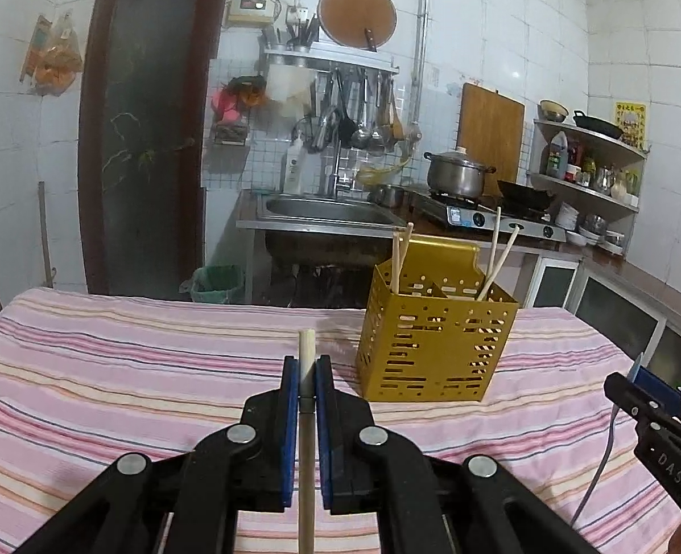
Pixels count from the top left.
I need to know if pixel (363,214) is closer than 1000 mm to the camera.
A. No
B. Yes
A
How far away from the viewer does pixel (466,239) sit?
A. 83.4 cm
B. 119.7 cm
B
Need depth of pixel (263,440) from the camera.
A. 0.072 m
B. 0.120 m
A
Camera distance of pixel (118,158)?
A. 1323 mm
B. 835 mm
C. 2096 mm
A
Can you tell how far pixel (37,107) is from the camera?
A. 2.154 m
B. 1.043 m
B
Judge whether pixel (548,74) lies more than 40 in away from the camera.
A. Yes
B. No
A
